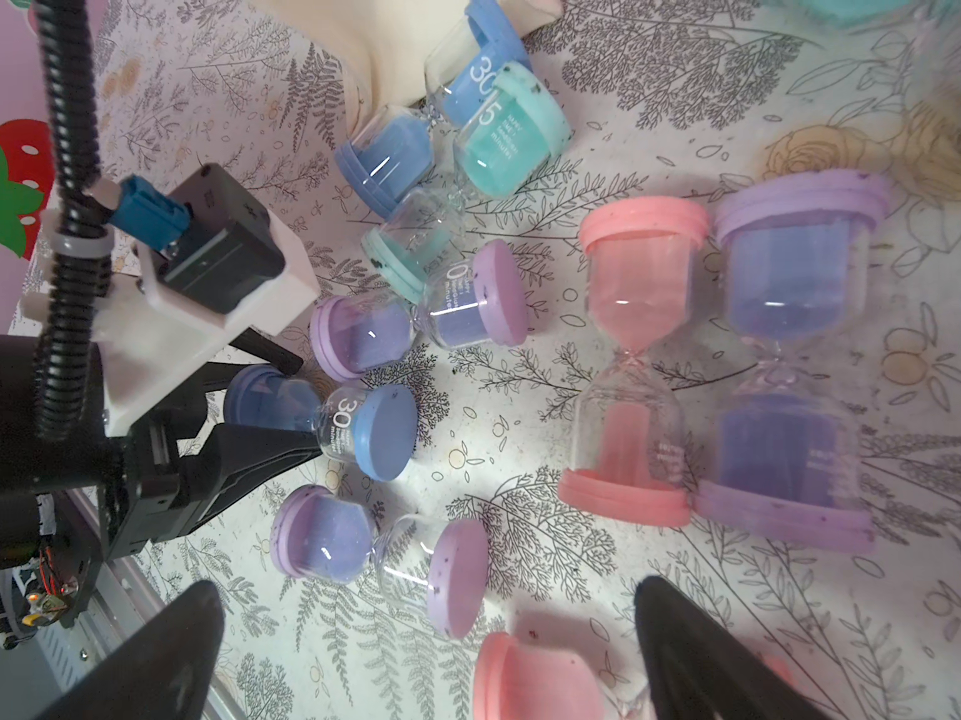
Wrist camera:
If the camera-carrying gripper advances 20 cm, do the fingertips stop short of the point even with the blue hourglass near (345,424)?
nope

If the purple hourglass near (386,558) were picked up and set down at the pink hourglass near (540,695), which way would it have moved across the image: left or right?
right

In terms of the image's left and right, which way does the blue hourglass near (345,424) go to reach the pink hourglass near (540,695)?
right

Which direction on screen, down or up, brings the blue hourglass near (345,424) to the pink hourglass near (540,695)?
down

